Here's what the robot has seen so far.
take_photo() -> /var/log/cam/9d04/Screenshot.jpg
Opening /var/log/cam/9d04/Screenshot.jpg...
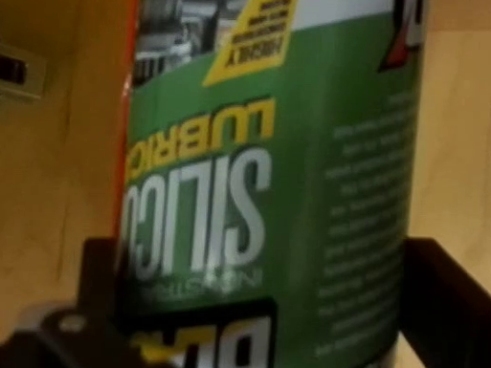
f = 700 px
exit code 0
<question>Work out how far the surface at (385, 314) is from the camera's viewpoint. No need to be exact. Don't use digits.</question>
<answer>fifteen centimetres</answer>
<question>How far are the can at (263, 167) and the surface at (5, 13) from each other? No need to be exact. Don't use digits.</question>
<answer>fifteen centimetres</answer>
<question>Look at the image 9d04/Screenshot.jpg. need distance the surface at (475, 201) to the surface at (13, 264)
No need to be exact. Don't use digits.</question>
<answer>twenty-four centimetres</answer>
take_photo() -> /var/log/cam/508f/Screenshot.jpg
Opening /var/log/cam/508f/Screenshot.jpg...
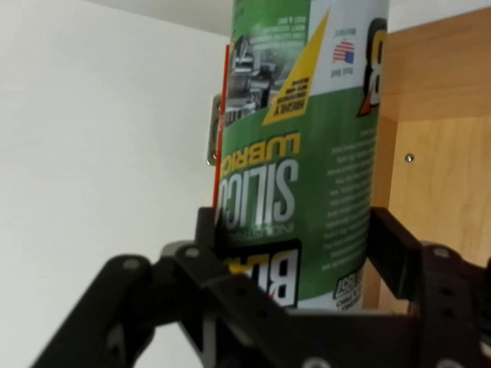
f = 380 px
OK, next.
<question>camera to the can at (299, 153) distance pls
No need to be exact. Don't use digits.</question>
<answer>thirteen centimetres</answer>
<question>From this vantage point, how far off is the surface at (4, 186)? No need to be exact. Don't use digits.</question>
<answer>twenty-eight centimetres</answer>
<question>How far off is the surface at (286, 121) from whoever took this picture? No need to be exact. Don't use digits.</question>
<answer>thirteen centimetres</answer>
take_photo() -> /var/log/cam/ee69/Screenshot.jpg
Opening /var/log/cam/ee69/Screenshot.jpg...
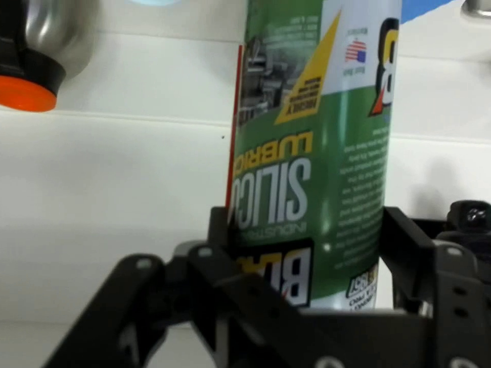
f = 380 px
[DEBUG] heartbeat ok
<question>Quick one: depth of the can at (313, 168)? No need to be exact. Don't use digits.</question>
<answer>thirteen centimetres</answer>
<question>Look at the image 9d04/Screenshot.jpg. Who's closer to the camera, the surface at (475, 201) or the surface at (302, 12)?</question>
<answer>the surface at (302, 12)</answer>
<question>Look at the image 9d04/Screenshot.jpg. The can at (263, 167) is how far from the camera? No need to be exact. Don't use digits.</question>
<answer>fourteen centimetres</answer>
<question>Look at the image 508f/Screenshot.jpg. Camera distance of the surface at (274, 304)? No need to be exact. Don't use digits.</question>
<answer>nine centimetres</answer>
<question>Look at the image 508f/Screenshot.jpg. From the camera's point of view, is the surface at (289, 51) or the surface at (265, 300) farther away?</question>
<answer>the surface at (289, 51)</answer>
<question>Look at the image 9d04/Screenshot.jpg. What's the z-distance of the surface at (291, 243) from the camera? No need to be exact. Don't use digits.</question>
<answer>fourteen centimetres</answer>
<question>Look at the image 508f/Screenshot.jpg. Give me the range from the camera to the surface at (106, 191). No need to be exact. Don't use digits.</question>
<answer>thirty-one centimetres</answer>
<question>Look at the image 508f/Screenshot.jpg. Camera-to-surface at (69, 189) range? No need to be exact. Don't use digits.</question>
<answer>thirty centimetres</answer>
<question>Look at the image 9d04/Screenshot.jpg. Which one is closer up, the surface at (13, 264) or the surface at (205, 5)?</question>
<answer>the surface at (205, 5)</answer>
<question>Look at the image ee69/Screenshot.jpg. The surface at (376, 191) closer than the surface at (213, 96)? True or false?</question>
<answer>true</answer>
